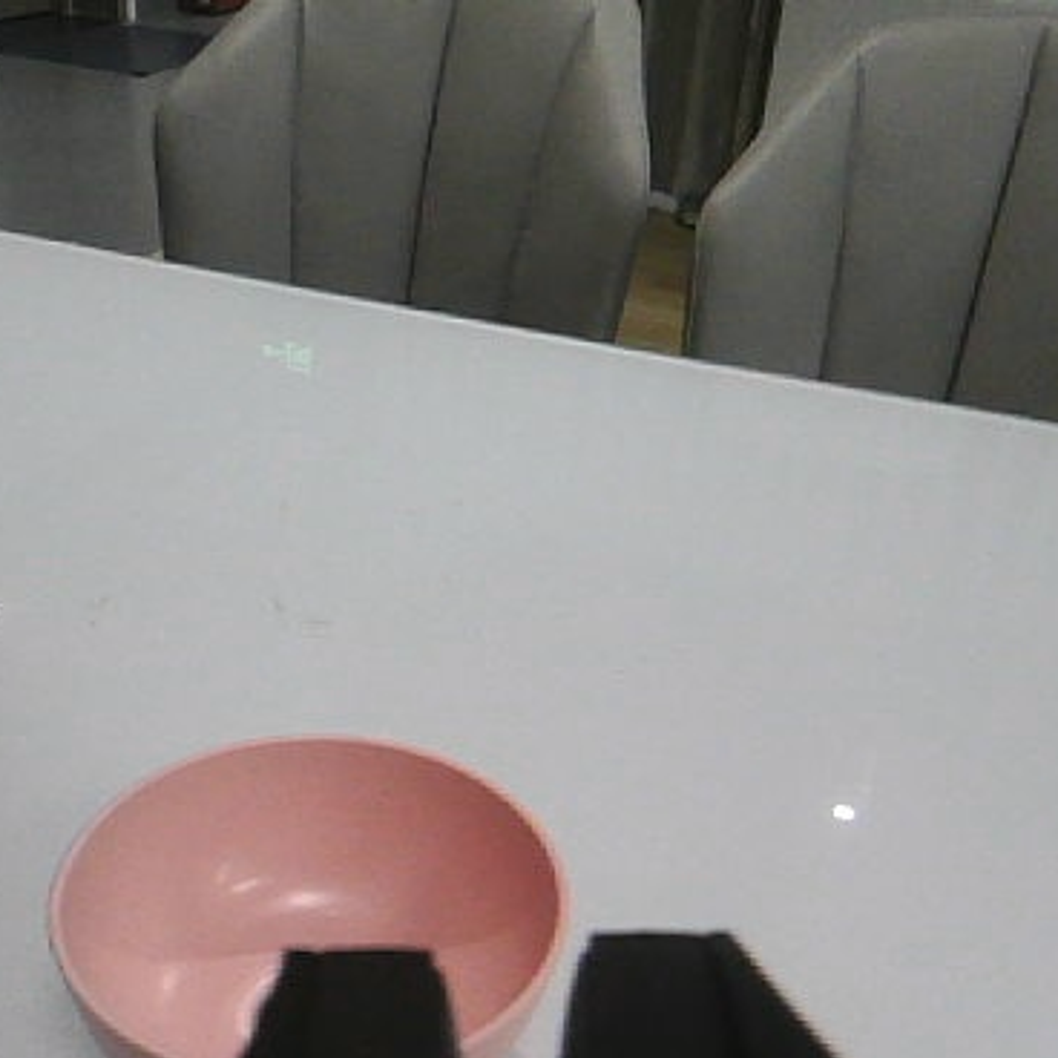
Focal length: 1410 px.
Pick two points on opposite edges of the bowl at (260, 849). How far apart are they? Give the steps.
Real size ≈ 13.6 cm
Edges: (53, 948), (564, 886)
Size in the image = sqrt((564 - 53)^2 + (948 - 886)^2) = 515 px
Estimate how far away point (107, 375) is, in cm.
81.2
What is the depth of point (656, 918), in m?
0.465
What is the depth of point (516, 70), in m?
1.341
